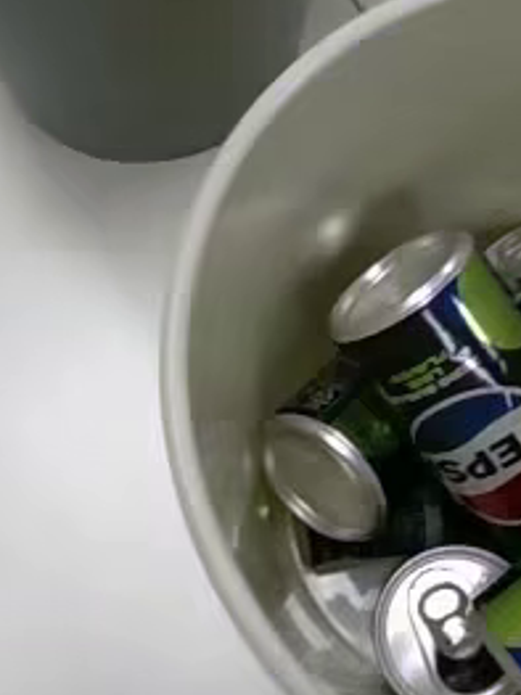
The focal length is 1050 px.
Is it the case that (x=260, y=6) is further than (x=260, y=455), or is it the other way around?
(x=260, y=6)

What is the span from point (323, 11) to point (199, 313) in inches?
12.70

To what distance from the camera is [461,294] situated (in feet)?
1.00

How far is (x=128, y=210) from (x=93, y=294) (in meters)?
0.04

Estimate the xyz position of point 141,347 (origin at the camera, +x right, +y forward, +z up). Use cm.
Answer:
(-5.4, 46.9, 0.1)

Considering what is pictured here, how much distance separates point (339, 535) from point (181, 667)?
10.9 cm

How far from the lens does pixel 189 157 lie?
496mm

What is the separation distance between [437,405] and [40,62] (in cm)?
21.1

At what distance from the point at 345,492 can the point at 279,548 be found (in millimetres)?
63

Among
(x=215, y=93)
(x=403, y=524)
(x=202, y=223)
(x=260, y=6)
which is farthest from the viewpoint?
(x=215, y=93)

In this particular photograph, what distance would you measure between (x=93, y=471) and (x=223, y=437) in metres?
0.17

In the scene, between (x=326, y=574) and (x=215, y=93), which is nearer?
(x=326, y=574)

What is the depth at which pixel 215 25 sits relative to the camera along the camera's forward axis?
385 mm

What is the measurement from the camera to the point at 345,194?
0.33 m

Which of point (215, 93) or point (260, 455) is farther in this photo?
point (215, 93)

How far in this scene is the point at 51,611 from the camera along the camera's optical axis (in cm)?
43.6

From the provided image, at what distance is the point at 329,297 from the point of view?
36.1 centimetres

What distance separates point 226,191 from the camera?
0.25 m

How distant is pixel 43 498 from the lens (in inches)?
17.70

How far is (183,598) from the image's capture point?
0.44m

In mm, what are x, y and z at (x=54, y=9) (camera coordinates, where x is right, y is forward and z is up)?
(-72, 352, 118)

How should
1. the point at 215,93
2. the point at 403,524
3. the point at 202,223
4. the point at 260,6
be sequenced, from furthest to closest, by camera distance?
the point at 215,93 → the point at 260,6 → the point at 403,524 → the point at 202,223

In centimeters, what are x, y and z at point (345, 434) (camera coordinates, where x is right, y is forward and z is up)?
(2.7, 33.8, -2.7)
